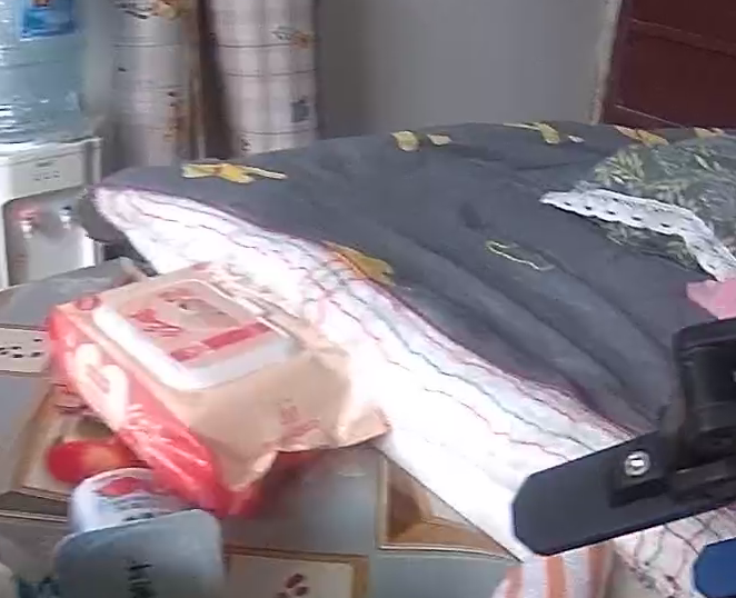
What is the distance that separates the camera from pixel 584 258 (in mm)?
634

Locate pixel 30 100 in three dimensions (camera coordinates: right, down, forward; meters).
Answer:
(-0.660, -0.418, 1.530)

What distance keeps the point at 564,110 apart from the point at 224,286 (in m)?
2.598

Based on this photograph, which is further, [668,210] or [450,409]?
[668,210]

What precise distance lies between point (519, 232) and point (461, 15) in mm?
1942

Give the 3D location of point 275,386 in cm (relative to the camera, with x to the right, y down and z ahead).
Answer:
(-4.5, 4.2, 40.3)

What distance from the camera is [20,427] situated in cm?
43.9

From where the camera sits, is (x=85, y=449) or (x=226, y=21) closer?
(x=85, y=449)

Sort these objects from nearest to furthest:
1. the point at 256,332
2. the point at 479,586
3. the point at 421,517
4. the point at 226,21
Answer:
the point at 479,586
the point at 421,517
the point at 256,332
the point at 226,21

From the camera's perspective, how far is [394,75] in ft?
7.719

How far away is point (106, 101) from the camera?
5.792ft

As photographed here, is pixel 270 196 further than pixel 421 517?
Yes

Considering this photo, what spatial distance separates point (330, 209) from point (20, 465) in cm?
31.1

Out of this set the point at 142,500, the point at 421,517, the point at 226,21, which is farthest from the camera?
the point at 226,21

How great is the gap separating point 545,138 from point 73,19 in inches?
43.35

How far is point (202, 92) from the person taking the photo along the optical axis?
1908mm

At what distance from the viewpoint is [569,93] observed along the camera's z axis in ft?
9.412

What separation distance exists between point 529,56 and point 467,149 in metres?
2.022

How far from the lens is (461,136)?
836 mm

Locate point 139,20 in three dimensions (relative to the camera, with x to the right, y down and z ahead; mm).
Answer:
(-492, -627, 1710)

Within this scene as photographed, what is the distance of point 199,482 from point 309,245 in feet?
0.577

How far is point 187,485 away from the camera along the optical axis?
0.379 m

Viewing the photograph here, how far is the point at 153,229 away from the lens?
0.595 meters
